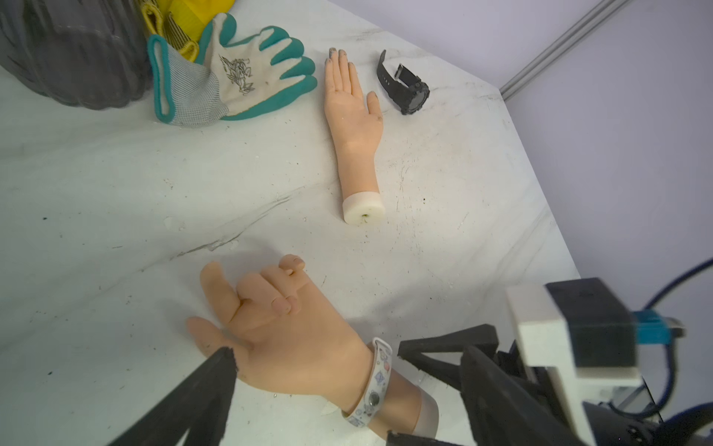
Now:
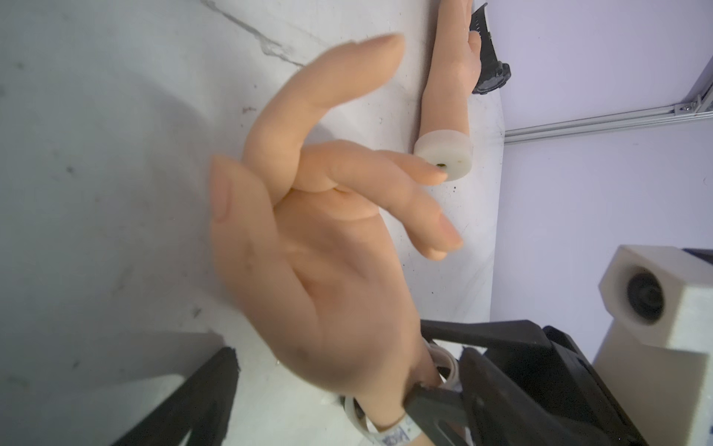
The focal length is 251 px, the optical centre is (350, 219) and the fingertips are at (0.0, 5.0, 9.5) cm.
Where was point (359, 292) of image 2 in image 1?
[282, 339]
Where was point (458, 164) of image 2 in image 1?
[372, 211]
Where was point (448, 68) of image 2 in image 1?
[343, 149]
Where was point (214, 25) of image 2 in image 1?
[184, 261]
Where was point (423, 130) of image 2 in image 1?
[343, 200]
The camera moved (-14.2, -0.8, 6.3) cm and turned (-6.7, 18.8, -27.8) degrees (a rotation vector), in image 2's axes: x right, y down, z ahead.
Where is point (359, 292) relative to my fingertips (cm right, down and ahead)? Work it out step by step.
Same point in image 1: (282, 339)
Lens distortion: small
With the camera's turn undone = (282, 339) rotated by (6.7, -18.8, 27.8) degrees = (137, 252)
Disparity in x = 137 − 359 = -222 px
Pixels from centre = 137 − 350 = -213 px
Depth = (focal length × move right − pixels from centre × move ahead) ÷ disparity = (251 × (-14.2) − (-213) × 6.3) ÷ (-222) = (-3564.2 − (-1341.9)) ÷ (-222) = -2222.3 ÷ (-222) = 10.0 cm
Right of the camera ≈ 0.3 cm
Down from the camera ≈ 2.7 cm
Offset = (right, down, depth) − fingertips = (0.3, 2.7, 10.0) − (0.0, 5.0, 9.5) = (0.3, -2.3, 0.5) cm
Between the fingers? no
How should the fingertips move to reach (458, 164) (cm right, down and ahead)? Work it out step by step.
Same point in image 1: (372, 211)
Lens distortion: small
With the camera's turn undone = (372, 211) rotated by (6.7, -18.8, 27.8) degrees = (300, 173)
Disparity in x = 300 − 458 = -158 px
Pixels from centre = 300 − 350 = -50 px
Depth = (focal length × move right − pixels from centre × move ahead) ÷ disparity = (251 × (-14.2) − (-50) × 6.3) ÷ (-158) = (-3564.2 − (-315)) ÷ (-158) = -3249.2 ÷ (-158) = 20.6 cm
Right of the camera ≈ 8.8 cm
Down from the camera ≈ -4.2 cm
Offset = (right, down, depth) − fingertips = (8.8, -4.2, 20.6) − (0.0, 5.0, 9.5) = (8.8, -9.2, 11.1) cm
Between the fingers? no
